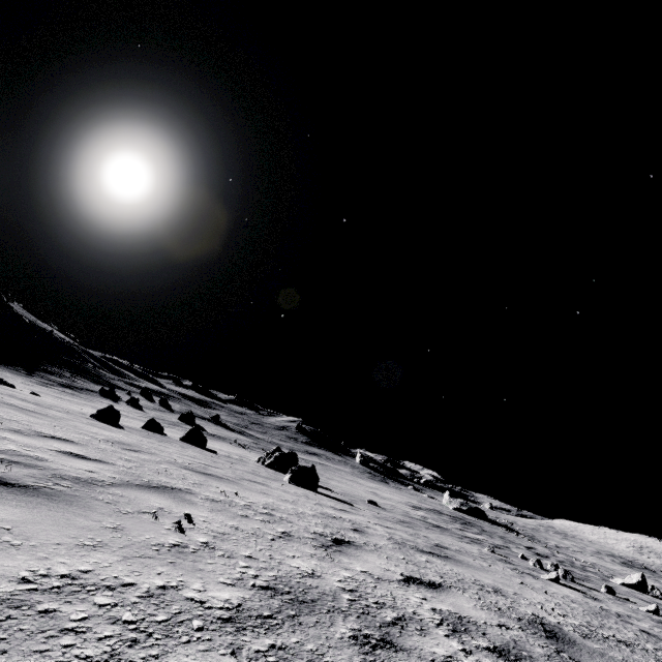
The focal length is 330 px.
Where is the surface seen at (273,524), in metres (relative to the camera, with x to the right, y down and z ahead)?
(-0.65, 2.18, 3.72)

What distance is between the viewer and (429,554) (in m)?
5.16

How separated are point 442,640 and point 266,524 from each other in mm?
2095

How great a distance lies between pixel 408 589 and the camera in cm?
294

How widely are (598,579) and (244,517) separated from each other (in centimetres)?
2382

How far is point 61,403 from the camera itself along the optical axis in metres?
16.7

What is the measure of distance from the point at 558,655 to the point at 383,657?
1.87m

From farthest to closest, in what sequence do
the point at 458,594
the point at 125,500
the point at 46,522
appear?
the point at 458,594, the point at 125,500, the point at 46,522

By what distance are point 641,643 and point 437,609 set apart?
323 centimetres

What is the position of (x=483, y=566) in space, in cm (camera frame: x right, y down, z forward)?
(270, 416, 586)

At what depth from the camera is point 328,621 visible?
1.83 m

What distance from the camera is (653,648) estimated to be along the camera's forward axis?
375 centimetres

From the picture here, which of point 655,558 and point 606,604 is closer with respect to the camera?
point 606,604

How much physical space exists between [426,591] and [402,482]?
8265 centimetres

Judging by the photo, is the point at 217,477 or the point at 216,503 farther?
the point at 217,477

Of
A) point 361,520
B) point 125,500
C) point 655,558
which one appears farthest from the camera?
point 655,558

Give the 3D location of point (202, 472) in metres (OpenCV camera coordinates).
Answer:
(-2.35, 2.58, 6.05)

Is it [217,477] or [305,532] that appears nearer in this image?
[305,532]

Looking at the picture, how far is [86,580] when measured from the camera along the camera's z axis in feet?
4.79

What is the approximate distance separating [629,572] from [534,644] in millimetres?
58014

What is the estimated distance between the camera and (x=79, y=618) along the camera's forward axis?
121 centimetres

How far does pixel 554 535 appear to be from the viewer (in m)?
67.6

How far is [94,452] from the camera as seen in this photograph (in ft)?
14.9
